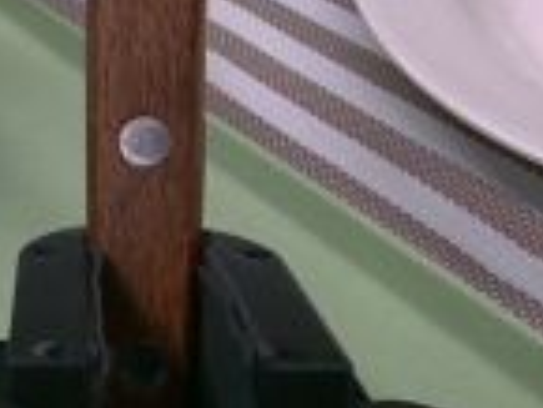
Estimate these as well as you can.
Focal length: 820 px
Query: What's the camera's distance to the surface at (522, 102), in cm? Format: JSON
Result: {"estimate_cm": 22.0}
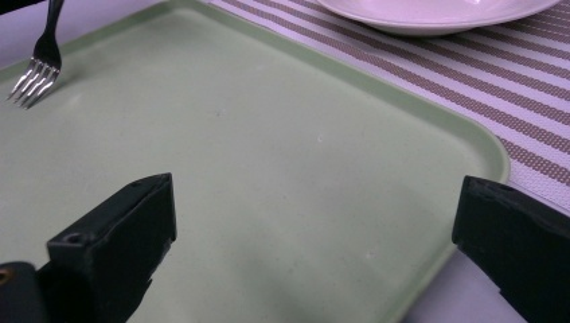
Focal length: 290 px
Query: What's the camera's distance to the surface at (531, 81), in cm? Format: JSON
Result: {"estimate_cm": 19.7}
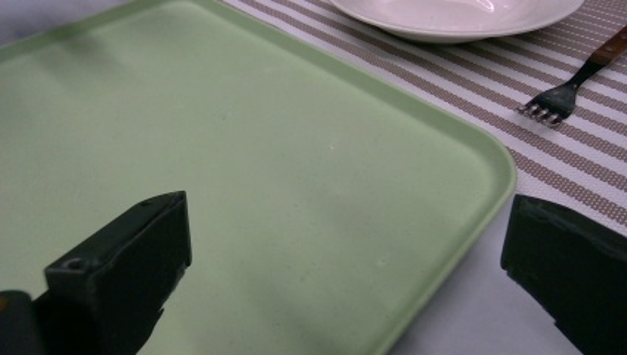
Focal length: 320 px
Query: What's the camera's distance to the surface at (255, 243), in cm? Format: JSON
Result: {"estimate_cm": 15.8}
